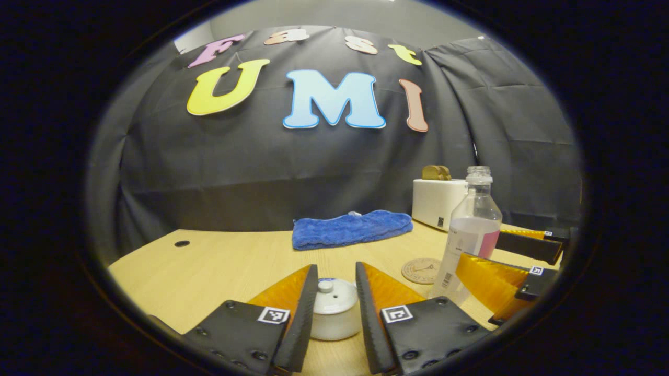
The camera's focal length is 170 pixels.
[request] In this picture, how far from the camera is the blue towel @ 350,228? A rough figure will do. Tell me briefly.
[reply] Roughly 49 centimetres from the viewpoint.
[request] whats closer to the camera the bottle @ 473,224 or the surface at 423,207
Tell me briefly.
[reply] The bottle @ 473,224 is closer.
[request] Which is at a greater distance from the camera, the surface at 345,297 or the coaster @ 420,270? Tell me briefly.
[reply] The coaster @ 420,270 is more distant.
